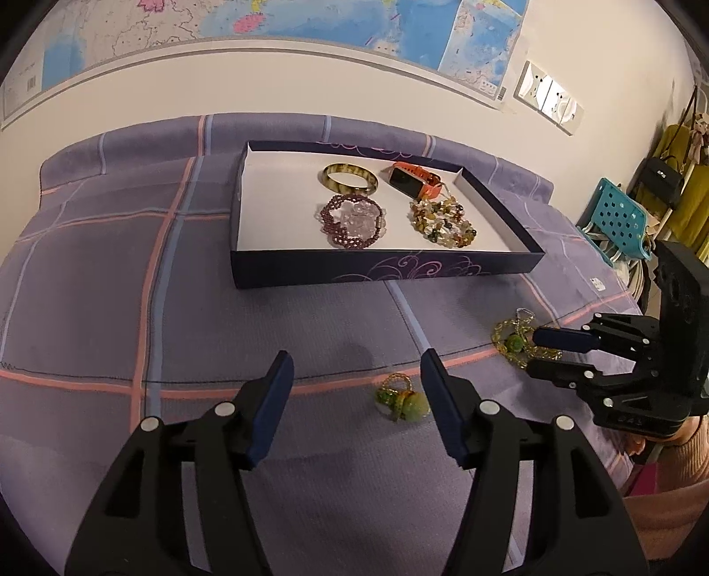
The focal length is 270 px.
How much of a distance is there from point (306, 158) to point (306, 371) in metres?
0.242

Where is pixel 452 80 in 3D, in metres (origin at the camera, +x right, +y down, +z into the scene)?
(0.152, -0.327, 0.320)

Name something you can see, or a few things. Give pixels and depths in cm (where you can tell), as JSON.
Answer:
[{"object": "box", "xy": [380, 263], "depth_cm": 18.1}, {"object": "small green-stone ring", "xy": [401, 398]}, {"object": "plaid bedspread", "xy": [111, 275]}]

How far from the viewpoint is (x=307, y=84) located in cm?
28.8

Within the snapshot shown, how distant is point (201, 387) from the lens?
116 millimetres

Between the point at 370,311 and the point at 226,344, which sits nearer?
the point at 226,344

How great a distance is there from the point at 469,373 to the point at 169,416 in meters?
0.178

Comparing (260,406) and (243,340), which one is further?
(243,340)

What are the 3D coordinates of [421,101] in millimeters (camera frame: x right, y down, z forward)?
(102, -288, 345)

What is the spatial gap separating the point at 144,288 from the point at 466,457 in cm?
19.2

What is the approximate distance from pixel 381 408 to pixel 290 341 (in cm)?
6.3

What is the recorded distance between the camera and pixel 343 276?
18.2 cm

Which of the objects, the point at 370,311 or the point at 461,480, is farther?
the point at 370,311

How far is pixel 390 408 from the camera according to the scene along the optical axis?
135 mm

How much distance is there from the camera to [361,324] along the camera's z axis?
6.66 inches

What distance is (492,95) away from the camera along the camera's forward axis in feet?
1.143

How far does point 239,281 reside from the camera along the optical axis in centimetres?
15.8

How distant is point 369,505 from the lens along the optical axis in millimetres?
97
